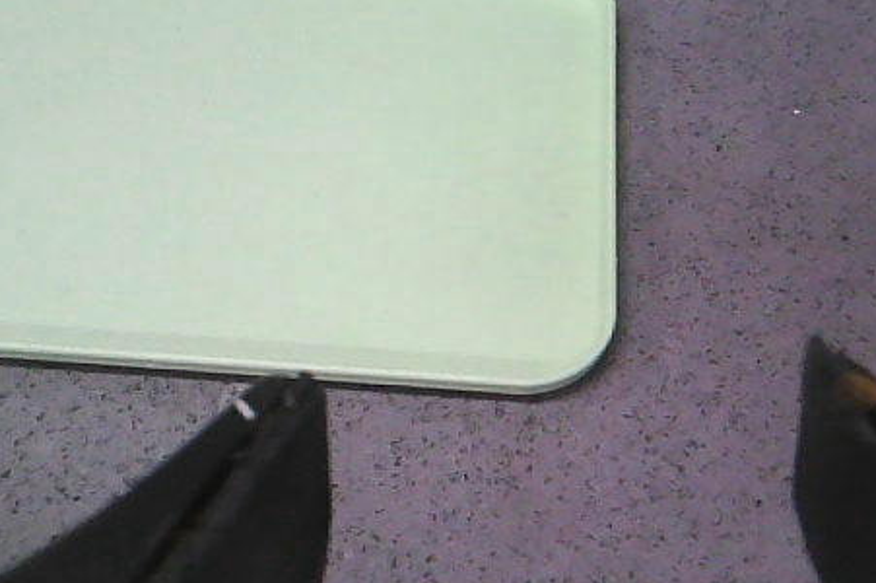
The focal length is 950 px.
Before grasping the light-green tray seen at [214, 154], does the gripper need to go left? Reply YES or NO.
YES.
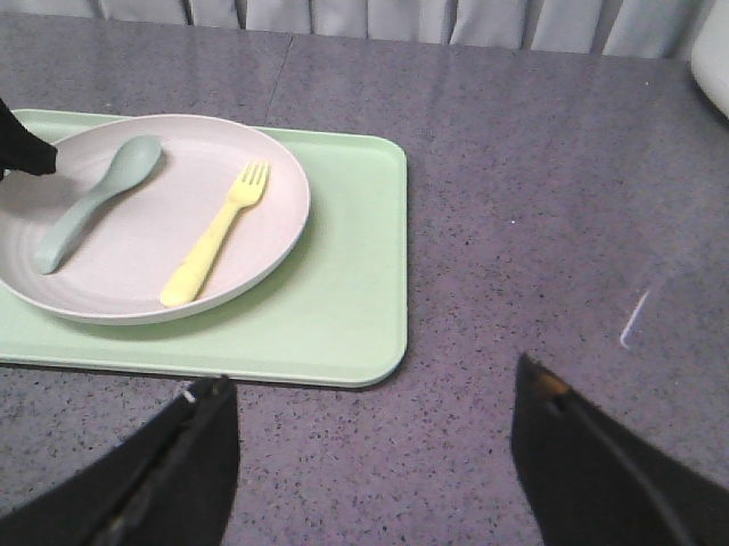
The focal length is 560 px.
Before grasping the grey-green spoon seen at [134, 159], does the gripper need to go left? Reply YES or NO.
YES.
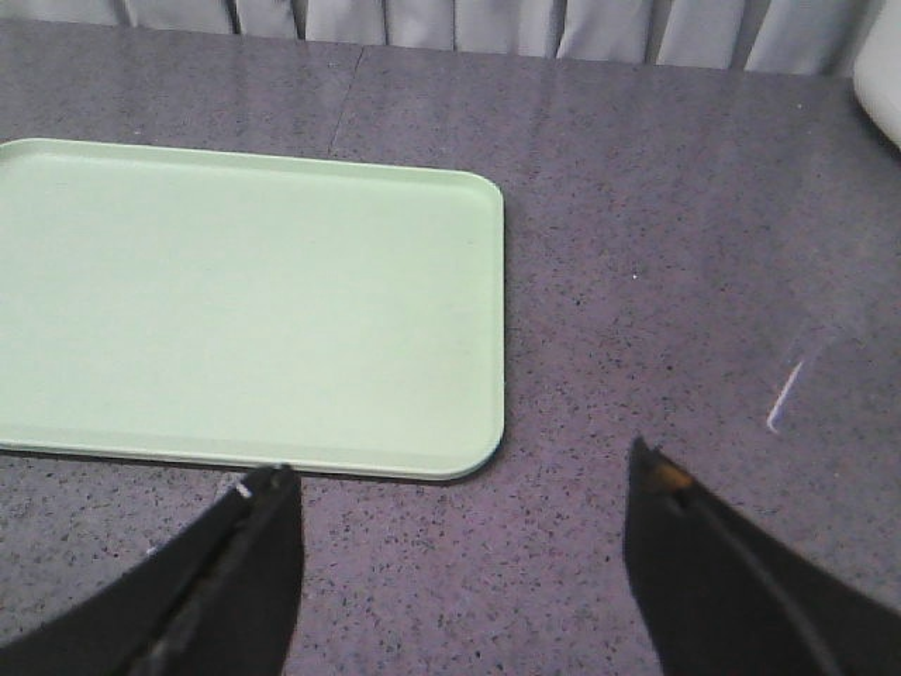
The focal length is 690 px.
Before grasping the light-green tray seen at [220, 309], does the gripper need to go left? Reply YES or NO.
YES.
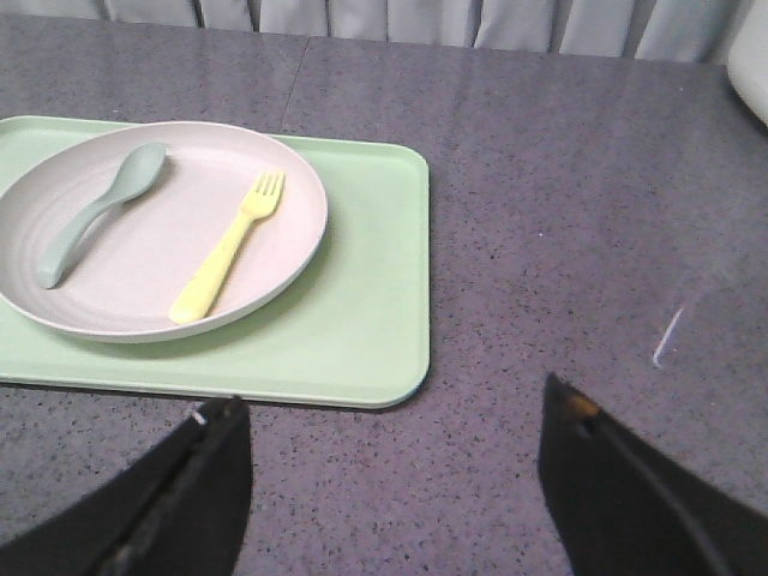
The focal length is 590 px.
Before grasping the fork, does the gripper need to go left? Reply YES or NO.
YES.
